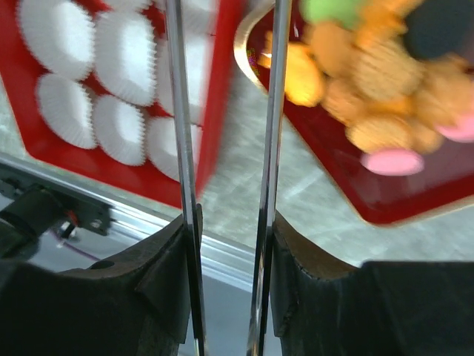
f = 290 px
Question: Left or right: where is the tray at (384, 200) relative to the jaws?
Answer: Right

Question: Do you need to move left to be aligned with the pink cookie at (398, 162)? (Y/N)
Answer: N

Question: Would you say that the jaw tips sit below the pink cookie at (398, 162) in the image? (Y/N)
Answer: Y

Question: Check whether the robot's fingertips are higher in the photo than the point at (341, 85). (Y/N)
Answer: N

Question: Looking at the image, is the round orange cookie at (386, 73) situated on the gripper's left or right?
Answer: Right

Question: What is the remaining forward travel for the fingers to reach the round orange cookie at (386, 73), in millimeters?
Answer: 104 mm

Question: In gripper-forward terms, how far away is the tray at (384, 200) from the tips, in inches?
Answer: 3.7 in

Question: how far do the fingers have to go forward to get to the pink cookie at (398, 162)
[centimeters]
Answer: 8.9 cm

